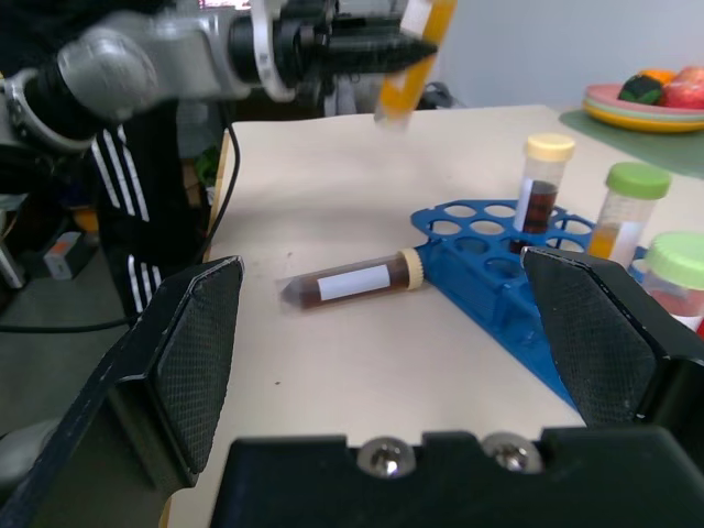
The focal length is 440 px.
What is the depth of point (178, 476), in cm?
7.0
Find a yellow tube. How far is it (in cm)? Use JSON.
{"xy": [402, 88], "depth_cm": 30.4}
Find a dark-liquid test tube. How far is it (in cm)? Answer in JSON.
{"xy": [548, 151], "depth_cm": 30.6}
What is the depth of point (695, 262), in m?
0.183
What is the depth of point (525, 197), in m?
0.332
